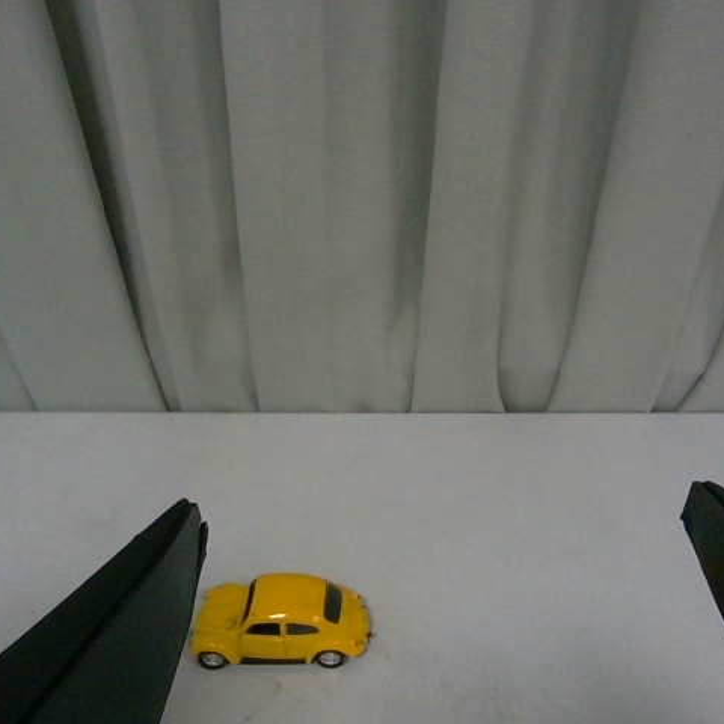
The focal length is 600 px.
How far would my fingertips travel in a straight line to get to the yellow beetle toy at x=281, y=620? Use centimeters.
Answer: 26.3 centimeters.
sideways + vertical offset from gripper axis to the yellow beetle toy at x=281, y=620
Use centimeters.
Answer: Left 5.7 centimeters, down 21.5 centimeters.
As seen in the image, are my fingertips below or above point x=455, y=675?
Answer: Above.
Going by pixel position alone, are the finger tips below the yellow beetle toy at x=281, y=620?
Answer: No.
